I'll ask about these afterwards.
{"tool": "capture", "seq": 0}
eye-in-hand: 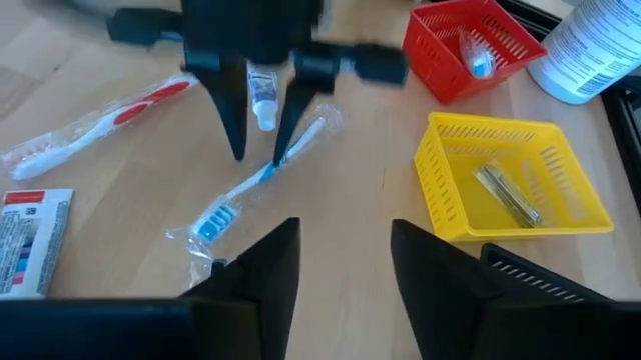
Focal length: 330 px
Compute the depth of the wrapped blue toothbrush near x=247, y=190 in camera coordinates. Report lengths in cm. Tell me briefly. Depth: 26.7 cm.
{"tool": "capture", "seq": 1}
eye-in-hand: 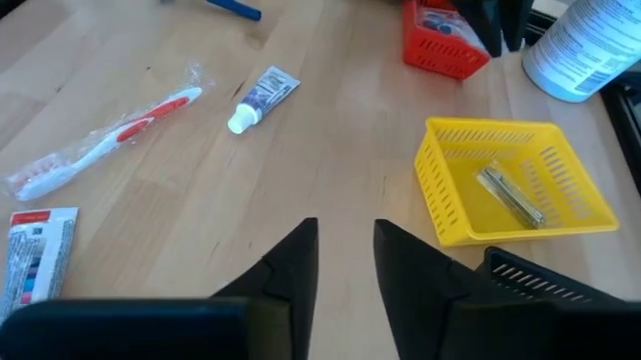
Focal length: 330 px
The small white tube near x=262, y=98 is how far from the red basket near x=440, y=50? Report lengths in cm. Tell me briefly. Approximately 22.0 cm.
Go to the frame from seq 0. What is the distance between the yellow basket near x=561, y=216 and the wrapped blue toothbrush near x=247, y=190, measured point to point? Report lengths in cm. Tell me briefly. Close to 30.0 cm.
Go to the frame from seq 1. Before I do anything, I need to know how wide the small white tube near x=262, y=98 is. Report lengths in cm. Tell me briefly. Maybe 2.7 cm.
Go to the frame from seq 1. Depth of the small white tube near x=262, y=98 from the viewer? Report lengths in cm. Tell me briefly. Estimated at 30.8 cm.
